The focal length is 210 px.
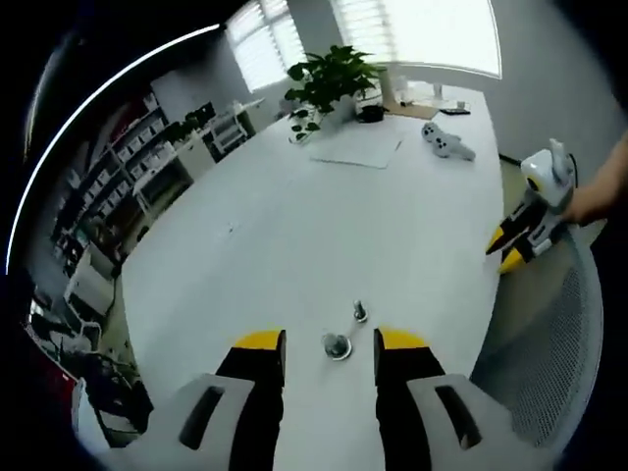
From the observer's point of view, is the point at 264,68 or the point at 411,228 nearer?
the point at 411,228

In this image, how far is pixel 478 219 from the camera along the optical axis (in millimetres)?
335

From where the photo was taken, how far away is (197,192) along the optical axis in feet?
2.536

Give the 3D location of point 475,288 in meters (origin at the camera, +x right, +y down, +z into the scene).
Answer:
(0.238, 0.079, 0.259)

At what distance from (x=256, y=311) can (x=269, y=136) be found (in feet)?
3.034

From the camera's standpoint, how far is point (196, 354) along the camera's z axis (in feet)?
0.986

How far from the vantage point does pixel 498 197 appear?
349 millimetres

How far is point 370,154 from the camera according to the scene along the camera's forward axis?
1.885 ft

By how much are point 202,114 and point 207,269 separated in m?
3.651

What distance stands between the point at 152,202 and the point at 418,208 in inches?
171.91

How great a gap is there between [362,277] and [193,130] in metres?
3.462

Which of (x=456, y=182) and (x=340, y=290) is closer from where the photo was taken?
(x=340, y=290)

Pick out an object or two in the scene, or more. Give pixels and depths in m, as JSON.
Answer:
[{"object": "small grey toy", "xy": [446, 143], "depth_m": 0.459}, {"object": "white tabletop", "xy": [295, 226], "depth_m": 0.454}, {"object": "green plant", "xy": [328, 78], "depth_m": 0.656}]

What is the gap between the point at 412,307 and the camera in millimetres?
278

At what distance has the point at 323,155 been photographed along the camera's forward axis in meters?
0.640

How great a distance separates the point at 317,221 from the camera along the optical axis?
44.7cm

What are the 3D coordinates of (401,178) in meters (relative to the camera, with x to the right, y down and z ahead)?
(0.187, -0.149, 0.470)

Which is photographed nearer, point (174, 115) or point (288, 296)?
point (288, 296)
